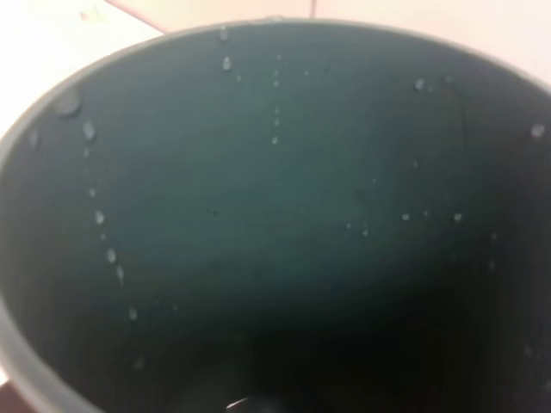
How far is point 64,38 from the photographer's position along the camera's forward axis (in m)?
0.613

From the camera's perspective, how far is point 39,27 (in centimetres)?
62.9
